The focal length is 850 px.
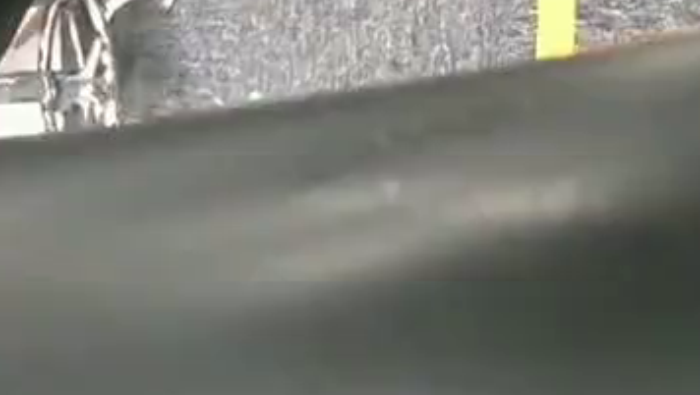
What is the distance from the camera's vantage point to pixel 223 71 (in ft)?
3.80

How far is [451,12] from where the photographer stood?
801mm

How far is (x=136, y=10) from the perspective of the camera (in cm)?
132.5

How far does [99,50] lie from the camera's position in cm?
136.6

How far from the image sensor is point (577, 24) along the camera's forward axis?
677 millimetres

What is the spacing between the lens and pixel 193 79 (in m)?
1.22

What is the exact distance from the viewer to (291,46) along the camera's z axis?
1.02 metres

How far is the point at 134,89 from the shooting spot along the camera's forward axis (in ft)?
4.45

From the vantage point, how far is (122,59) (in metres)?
1.37
